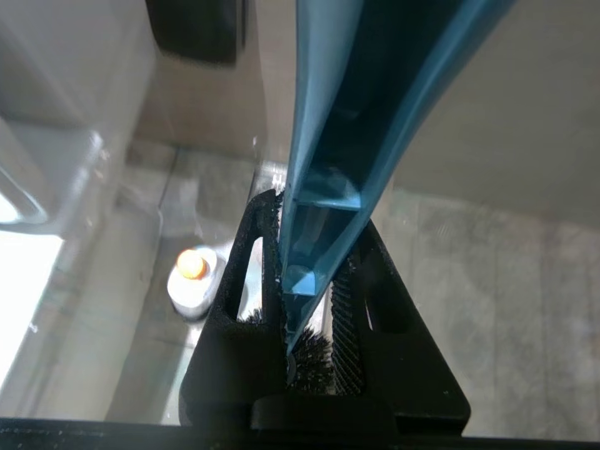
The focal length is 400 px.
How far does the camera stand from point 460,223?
0.809 meters

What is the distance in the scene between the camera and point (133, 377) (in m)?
0.646

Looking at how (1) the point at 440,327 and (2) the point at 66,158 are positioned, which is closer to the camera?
(2) the point at 66,158

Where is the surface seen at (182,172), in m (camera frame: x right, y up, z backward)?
(-0.245, 0.110, -0.819)

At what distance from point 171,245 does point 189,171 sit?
166 millimetres

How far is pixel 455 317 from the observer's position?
727 millimetres

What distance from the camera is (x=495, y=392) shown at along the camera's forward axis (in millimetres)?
676

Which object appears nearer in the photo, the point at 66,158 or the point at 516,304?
the point at 66,158

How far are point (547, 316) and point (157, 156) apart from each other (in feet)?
2.627

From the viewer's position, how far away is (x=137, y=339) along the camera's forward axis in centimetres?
67.6

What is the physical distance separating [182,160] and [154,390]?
450 millimetres

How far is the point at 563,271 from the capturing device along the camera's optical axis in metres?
0.781

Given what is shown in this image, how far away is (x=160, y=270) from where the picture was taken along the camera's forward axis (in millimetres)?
730

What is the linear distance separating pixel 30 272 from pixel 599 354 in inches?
33.42

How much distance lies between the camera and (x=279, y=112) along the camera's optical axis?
2.223 ft

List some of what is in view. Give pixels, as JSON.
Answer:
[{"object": "blue handle", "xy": [338, 157]}]

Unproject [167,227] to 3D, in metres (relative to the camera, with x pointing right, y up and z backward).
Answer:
(-0.257, -0.005, -0.763)
